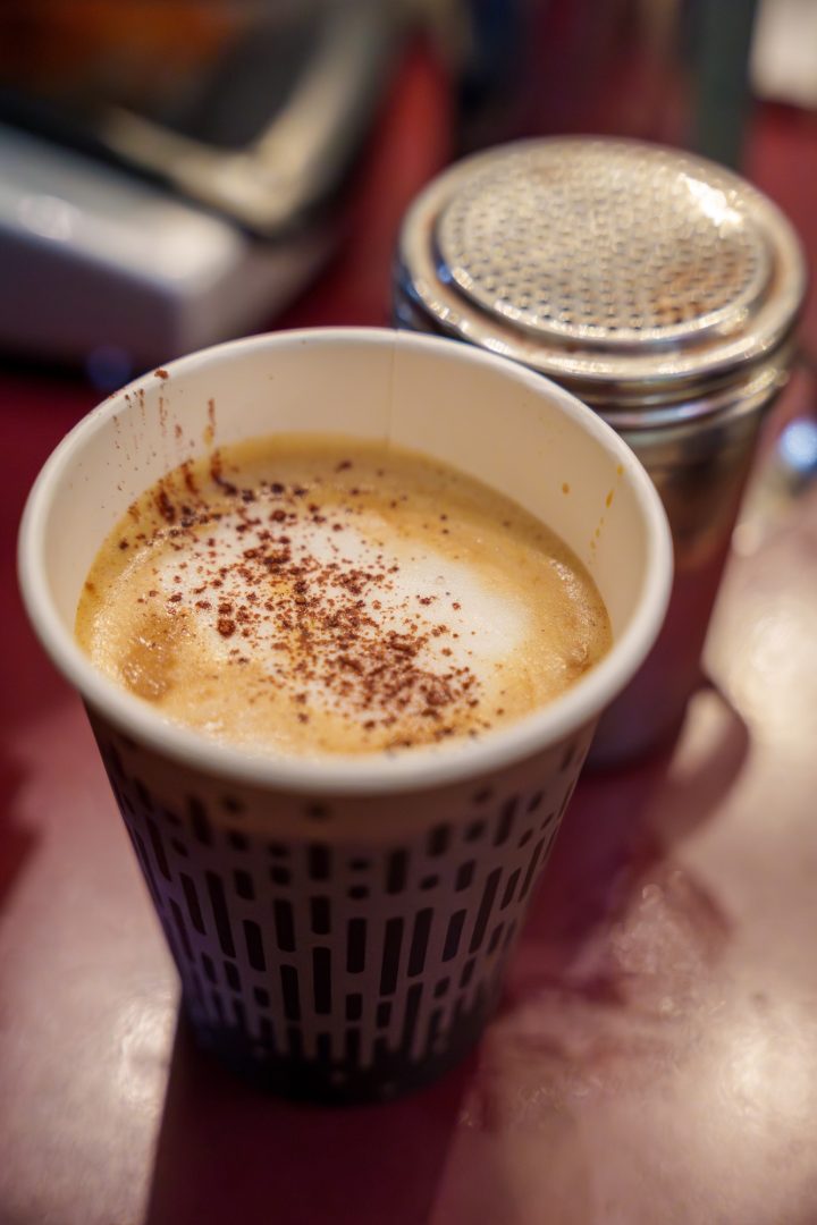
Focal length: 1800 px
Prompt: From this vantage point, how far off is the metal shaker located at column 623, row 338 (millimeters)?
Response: Close to 290 mm.

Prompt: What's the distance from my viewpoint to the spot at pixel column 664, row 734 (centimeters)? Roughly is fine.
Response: That's 35 cm.

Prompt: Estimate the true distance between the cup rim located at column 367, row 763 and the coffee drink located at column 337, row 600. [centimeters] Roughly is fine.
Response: They're about 5 cm apart.

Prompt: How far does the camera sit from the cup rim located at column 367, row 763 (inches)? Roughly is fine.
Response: Maybe 8 in.

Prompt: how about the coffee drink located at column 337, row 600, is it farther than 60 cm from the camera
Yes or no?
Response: no

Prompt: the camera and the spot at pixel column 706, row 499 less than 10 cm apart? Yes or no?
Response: no

